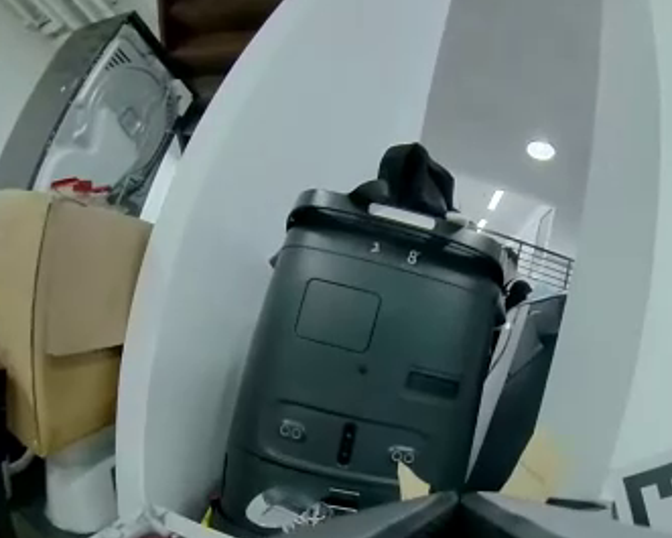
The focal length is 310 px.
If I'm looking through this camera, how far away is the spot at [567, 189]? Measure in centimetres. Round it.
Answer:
around 511 cm
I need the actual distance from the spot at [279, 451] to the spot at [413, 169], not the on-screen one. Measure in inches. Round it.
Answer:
around 27 in
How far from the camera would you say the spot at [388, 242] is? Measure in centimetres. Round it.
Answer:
around 64 cm
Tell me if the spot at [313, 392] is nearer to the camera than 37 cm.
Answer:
no
